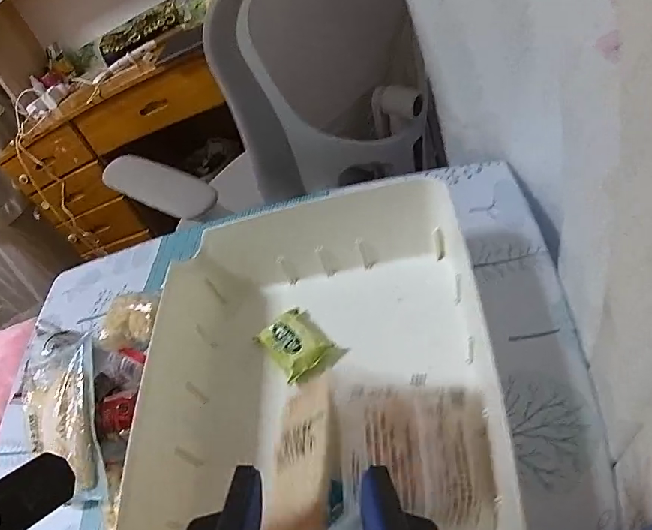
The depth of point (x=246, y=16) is 388 mm.
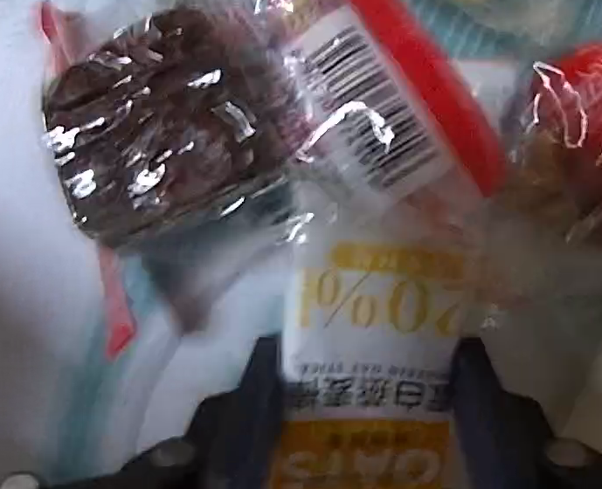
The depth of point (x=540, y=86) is 99 mm.
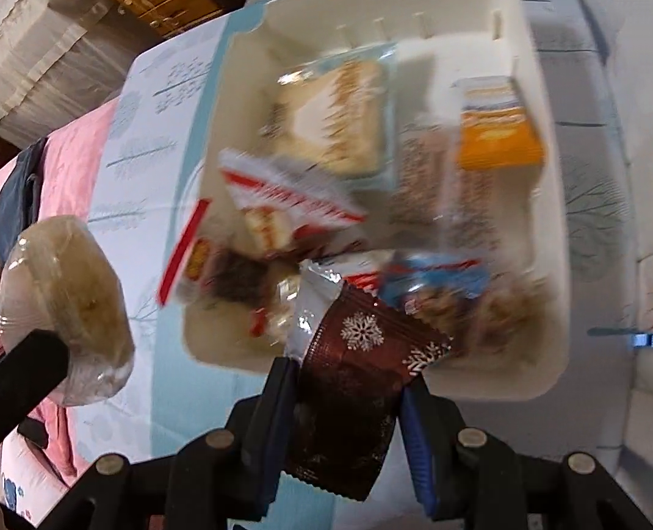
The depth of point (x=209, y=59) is 424 mm.
